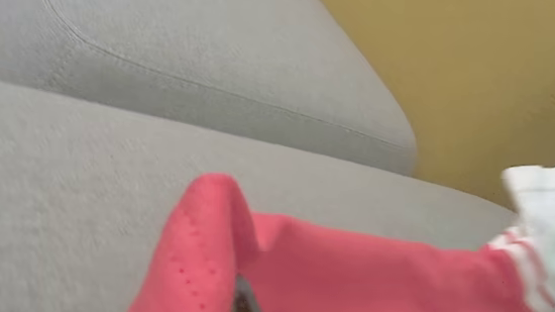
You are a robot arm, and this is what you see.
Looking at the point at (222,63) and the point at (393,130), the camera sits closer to the point at (222,63).
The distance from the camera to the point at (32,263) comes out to 0.171 m.
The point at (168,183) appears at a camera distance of 0.261 m.
